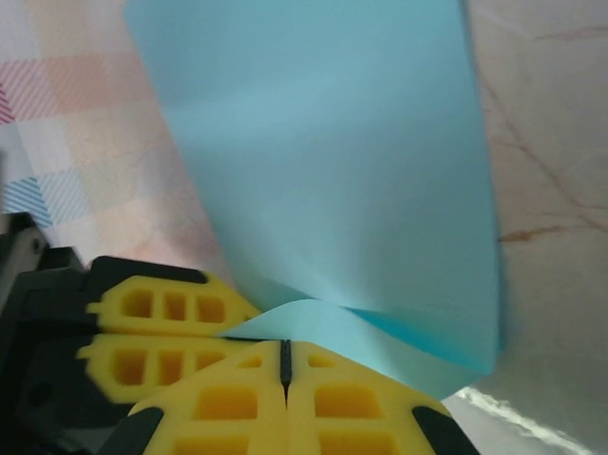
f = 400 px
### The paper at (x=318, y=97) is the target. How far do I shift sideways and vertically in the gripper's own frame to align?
right 0.7 cm, then up 5.6 cm

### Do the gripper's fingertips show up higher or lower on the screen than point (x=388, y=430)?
higher

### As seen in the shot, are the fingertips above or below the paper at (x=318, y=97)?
below

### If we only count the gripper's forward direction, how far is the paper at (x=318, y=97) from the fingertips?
2.7 cm

